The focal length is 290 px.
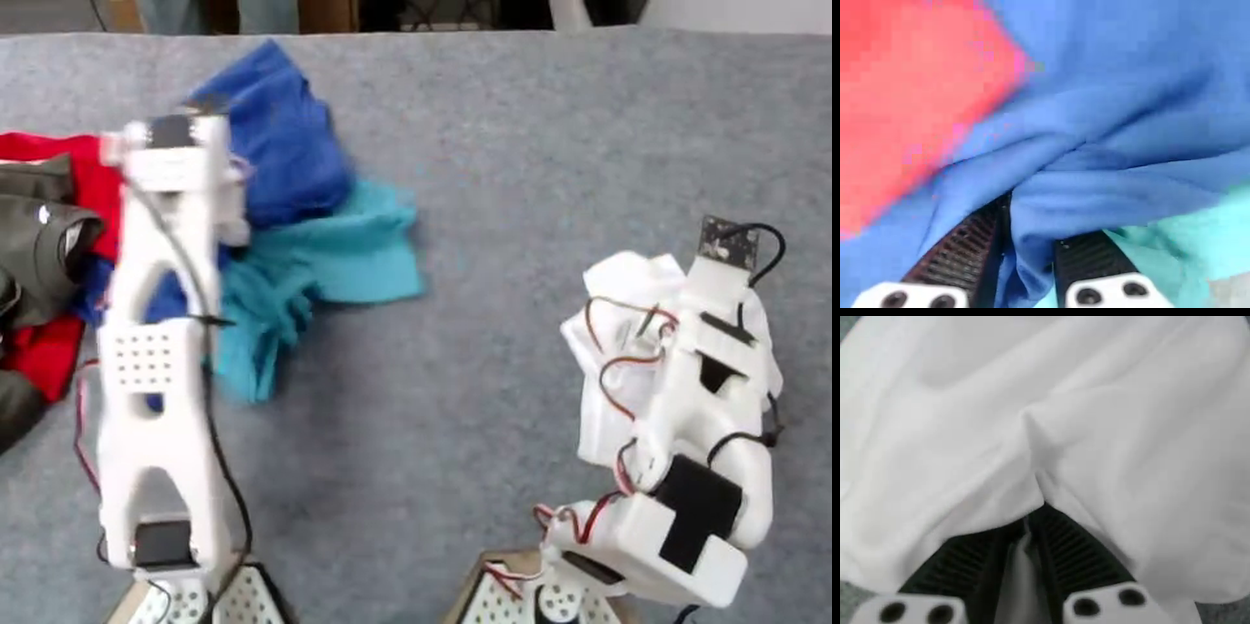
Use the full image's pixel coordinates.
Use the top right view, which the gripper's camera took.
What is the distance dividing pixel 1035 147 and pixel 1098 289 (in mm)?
54

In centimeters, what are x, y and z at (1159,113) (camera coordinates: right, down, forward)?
(4.5, -1.5, 10.9)

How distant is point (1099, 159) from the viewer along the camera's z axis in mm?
111

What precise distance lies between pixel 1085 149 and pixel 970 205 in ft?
0.166

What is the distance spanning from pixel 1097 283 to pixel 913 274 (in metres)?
0.051

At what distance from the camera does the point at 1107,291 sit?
7.4 centimetres

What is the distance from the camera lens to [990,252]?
3.78 inches

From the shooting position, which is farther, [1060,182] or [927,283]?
[1060,182]

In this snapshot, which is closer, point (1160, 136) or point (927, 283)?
point (927, 283)

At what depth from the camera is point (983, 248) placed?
3.73 inches

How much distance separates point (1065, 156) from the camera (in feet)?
0.369

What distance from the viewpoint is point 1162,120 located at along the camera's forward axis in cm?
10.9

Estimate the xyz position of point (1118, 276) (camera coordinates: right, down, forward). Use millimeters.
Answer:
(22, 33, 79)

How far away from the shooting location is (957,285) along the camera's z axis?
0.264 ft

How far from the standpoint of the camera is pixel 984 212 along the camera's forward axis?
0.114 m
